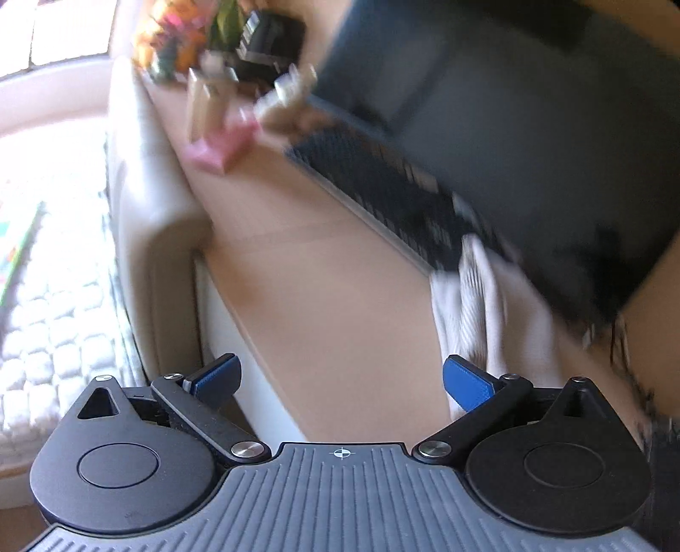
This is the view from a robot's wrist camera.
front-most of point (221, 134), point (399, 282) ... point (399, 282)
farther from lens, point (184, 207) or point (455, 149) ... point (455, 149)
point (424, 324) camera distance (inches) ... 14
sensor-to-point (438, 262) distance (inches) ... 17
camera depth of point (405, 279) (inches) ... 16
